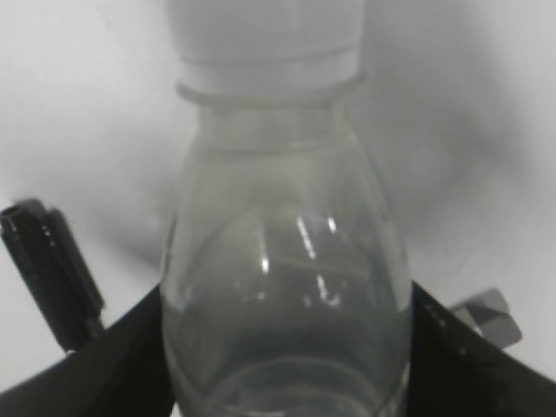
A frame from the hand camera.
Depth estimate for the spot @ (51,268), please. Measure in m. Roughly 0.121 metres
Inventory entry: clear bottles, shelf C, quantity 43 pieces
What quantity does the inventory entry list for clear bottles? 43 pieces
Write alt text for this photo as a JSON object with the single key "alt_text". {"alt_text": "Close-up of a clear bottle with a white cap between dark gripper fingers, with a small black object to the left on a pale surface"}
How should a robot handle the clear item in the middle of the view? Grip it gently and keep it upright
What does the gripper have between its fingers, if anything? A clear bottle with a white cap
